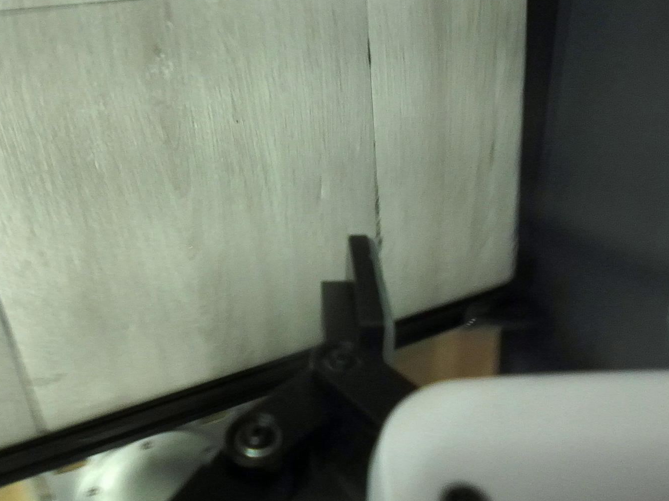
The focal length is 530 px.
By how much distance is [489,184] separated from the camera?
533 millimetres

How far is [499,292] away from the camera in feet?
1.91

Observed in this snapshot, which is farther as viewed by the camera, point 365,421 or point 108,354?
point 108,354

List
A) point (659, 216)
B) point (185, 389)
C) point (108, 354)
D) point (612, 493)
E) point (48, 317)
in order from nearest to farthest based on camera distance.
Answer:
1. point (612, 493)
2. point (48, 317)
3. point (108, 354)
4. point (185, 389)
5. point (659, 216)

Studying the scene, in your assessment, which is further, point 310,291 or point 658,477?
point 310,291

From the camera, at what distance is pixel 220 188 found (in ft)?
1.36

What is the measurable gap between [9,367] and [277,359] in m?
0.21

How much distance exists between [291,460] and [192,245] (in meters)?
0.34

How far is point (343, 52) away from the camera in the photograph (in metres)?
0.42

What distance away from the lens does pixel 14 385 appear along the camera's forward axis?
394 mm

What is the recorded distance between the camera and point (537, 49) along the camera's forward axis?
21.30 inches

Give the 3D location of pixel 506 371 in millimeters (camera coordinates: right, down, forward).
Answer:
(214, 152, 683)

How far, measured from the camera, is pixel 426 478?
0.233 ft

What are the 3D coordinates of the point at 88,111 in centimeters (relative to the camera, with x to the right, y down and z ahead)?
(-16.5, -9.3, 35.6)

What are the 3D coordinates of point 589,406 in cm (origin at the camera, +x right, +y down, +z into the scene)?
(3.7, 2.3, 8.0)

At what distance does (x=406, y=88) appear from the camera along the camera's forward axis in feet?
1.50

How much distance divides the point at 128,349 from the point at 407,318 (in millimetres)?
266

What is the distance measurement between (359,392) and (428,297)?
0.46m

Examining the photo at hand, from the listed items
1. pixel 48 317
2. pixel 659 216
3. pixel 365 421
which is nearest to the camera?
pixel 365 421

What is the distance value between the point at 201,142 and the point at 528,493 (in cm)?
36.7

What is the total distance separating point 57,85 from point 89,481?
31.6cm

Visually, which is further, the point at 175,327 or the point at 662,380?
the point at 175,327

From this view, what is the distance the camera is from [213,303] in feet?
1.46
